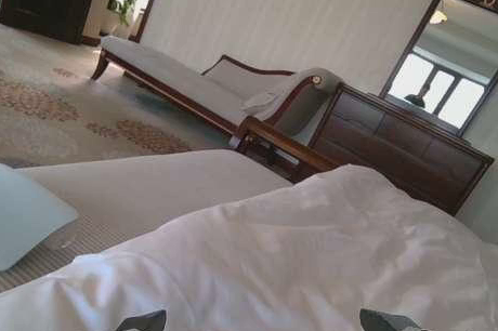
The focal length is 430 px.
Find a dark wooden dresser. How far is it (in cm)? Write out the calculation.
Location: (367, 131)
Edges: (325, 114), (475, 184)
Apparent size = √((475 − 325)² + (184 − 114)²) = 166 px
Actual size ≈ 108.5 cm
Distance = focal length × actual size ÷ apparent size = 430 × 108.5 ÷ 166 = 281.1 cm
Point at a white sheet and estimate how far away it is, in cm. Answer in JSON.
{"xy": [269, 274], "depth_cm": 51.5}
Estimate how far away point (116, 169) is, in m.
1.073
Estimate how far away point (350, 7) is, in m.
3.218
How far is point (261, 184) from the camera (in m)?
1.482
